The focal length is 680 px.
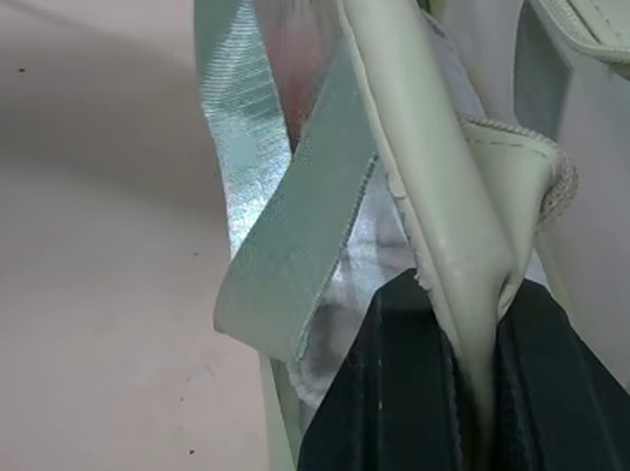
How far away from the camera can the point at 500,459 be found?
2.66 inches

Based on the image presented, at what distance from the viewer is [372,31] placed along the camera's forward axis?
0.288 feet

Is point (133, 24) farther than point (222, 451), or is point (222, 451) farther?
point (133, 24)

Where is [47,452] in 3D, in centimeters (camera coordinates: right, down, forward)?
(-7.5, 6.2, 20.2)

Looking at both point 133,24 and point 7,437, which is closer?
point 7,437

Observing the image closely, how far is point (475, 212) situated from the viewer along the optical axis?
7.5 centimetres

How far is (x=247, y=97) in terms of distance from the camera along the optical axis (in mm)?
204

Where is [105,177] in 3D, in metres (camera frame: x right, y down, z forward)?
(-0.077, -0.022, 0.261)

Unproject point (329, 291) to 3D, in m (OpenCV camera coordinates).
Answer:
(0.003, 0.012, 0.145)

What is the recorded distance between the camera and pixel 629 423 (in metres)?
0.063

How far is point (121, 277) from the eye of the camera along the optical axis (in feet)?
0.777

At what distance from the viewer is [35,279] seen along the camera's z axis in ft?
0.771

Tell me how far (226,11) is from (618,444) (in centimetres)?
18.0

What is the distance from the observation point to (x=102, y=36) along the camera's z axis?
1.016 feet

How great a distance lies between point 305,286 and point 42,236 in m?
0.148

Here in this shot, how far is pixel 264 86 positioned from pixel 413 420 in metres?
0.151

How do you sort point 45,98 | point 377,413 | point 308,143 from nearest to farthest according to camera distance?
point 377,413, point 308,143, point 45,98

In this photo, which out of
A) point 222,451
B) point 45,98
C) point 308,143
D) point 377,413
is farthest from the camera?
point 45,98

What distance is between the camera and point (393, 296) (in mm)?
79

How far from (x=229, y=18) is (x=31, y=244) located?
105 mm

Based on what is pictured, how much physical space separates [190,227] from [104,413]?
0.071 m

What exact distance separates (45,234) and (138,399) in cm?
7.2

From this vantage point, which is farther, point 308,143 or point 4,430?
point 4,430
